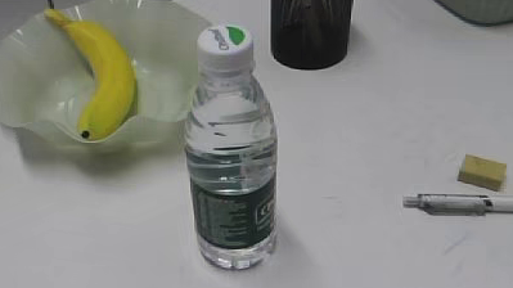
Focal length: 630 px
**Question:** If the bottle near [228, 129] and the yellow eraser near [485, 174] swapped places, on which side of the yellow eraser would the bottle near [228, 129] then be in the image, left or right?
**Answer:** right

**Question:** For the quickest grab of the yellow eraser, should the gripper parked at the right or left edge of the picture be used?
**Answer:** right

